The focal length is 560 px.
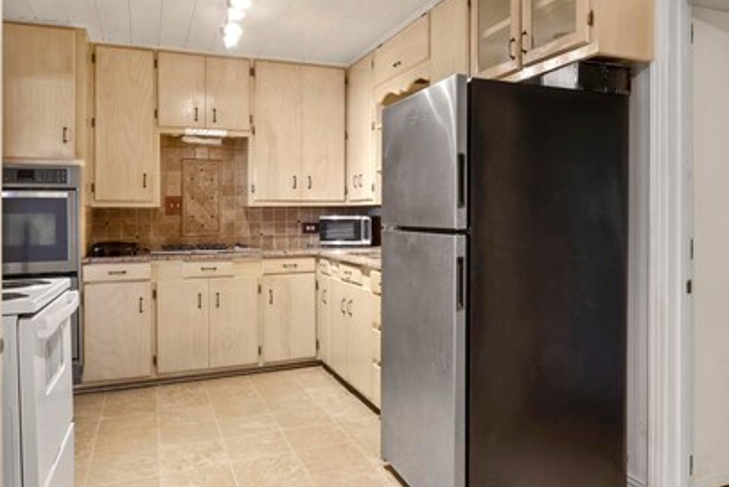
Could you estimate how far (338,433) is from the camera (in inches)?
125

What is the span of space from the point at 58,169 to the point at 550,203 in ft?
10.3

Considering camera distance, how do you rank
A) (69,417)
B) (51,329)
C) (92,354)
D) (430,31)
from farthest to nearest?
1. (92,354)
2. (430,31)
3. (69,417)
4. (51,329)

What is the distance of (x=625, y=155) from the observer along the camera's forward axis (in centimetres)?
223

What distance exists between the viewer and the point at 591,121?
216 centimetres

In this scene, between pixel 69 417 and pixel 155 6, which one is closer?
pixel 69 417

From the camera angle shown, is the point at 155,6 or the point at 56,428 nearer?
the point at 56,428

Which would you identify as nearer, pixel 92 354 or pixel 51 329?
pixel 51 329

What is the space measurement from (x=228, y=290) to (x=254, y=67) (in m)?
1.78

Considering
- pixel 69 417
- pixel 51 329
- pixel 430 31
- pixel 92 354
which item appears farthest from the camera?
pixel 92 354

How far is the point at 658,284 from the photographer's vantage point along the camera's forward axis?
7.23 feet

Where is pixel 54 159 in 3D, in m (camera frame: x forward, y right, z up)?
(3.75, -2.01, 0.56)

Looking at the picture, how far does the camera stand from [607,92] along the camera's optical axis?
7.11ft

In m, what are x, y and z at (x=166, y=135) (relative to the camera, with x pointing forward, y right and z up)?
(4.56, -1.59, 0.88)

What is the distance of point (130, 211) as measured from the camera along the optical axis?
4.52 m

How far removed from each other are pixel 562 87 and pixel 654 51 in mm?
392

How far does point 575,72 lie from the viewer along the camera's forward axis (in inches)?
84.0

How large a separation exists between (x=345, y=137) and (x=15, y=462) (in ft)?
11.4

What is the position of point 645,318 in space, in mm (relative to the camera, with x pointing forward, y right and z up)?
(2280, 1165, -308)

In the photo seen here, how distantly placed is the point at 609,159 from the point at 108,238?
12.3ft

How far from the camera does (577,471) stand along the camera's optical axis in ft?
7.38

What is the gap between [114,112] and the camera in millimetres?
4123

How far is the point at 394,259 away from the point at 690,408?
137 cm
